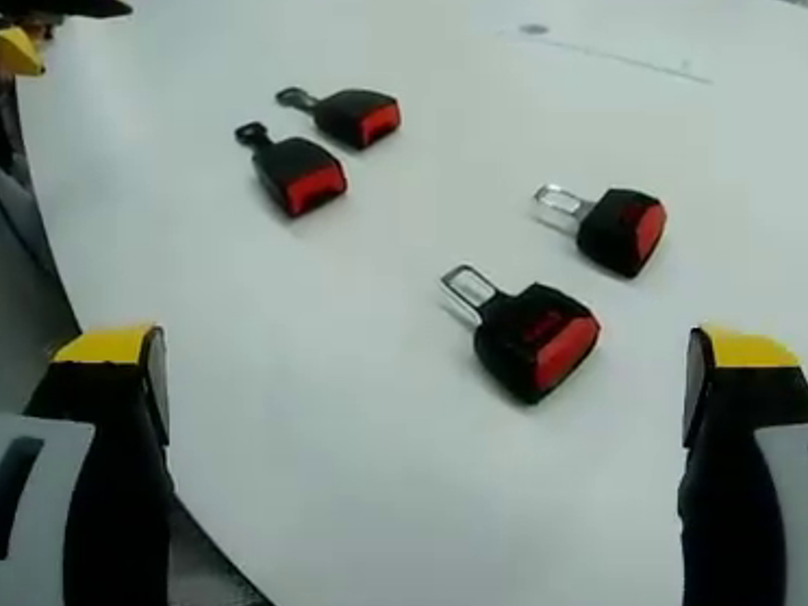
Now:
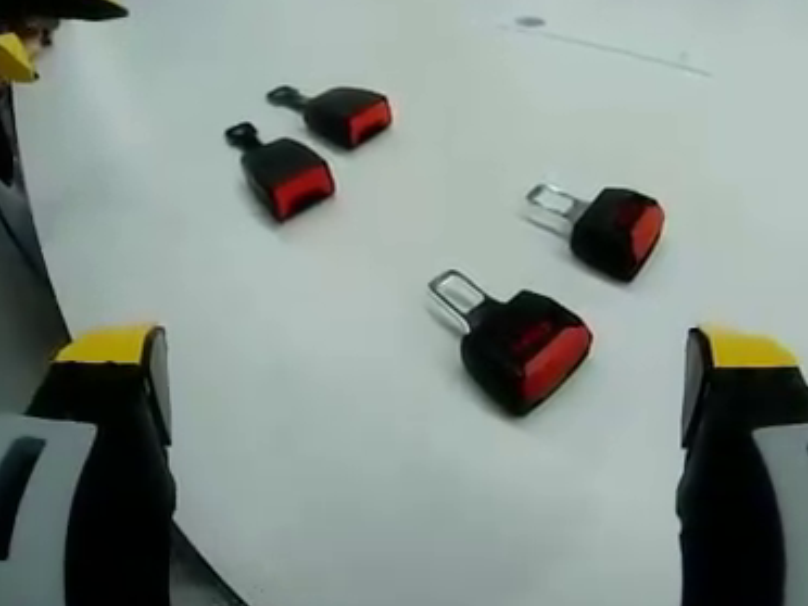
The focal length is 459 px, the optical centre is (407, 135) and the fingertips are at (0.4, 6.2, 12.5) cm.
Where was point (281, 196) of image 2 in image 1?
[294, 193]
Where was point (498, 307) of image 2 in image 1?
[509, 300]
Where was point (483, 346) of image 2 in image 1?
[496, 335]
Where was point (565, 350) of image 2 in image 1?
[575, 340]
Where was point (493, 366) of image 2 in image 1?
[507, 354]
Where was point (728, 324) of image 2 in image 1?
[730, 325]
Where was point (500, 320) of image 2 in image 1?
[511, 312]
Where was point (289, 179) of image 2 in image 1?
[302, 176]
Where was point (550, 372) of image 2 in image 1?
[561, 361]
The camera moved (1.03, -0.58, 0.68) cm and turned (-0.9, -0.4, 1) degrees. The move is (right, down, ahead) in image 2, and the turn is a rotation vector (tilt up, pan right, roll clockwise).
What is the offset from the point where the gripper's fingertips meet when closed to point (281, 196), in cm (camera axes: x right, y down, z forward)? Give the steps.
Match in image 1: (294, 193)
Lens distortion: too large to triangulate
Estimated depth ≈ 31.4 cm
Right of the camera ≈ -8.9 cm
Down from the camera ≈ 4.3 cm
From the fingertips = (right, down, depth) - fingertips = (-8.9, 4.3, 31.4) - (0.4, 6.2, 12.5) = (-9.3, -1.9, 18.9) cm
Would the fingertips close on that exact spot? no
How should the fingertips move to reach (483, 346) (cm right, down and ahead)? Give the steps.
Match in image 1: (496, 335)
Lens distortion: too large to triangulate
Estimated depth ≈ 19.8 cm
Right of the camera ≈ 3.6 cm
Down from the camera ≈ 10.0 cm
From the fingertips = (right, down, depth) - fingertips = (3.6, 10.0, 19.8) - (0.4, 6.2, 12.5) = (3.2, 3.8, 7.3) cm
Would the fingertips close on that exact spot? no
